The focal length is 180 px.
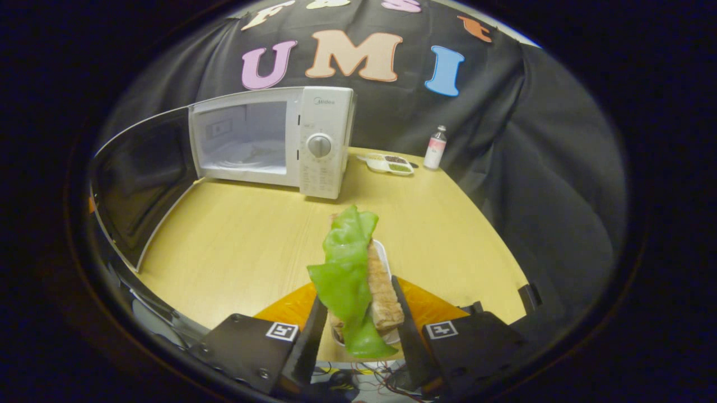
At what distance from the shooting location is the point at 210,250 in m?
0.209

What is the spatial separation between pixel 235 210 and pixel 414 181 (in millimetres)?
489

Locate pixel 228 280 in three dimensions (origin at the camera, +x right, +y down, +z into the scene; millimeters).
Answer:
(-185, 122, 180)

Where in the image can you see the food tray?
(382, 254)

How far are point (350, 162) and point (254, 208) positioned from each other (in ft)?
1.151

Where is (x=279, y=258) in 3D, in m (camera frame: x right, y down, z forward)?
(-0.118, 0.091, 0.236)

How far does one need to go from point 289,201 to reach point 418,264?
0.932ft

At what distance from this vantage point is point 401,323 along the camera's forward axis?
7.5 centimetres

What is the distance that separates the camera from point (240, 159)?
0.369 meters

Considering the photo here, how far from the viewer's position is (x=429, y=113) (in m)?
0.607

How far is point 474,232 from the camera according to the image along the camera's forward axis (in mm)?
357

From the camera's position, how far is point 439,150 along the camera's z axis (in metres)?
0.575

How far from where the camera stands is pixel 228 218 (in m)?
0.279

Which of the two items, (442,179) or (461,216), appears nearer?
(461,216)

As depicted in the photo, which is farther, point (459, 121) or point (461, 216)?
point (459, 121)

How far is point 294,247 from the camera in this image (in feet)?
0.854

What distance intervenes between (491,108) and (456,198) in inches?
23.53
